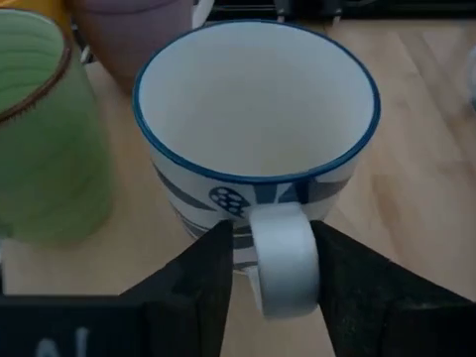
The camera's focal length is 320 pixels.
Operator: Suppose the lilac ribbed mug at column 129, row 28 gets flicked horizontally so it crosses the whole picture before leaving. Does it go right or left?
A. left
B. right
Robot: B.
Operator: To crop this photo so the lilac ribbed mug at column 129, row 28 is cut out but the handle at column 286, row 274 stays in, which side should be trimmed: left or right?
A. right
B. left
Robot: B.
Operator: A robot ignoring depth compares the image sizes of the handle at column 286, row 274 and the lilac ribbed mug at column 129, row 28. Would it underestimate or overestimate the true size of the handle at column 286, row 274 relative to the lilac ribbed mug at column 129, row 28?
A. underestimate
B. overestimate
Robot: B.
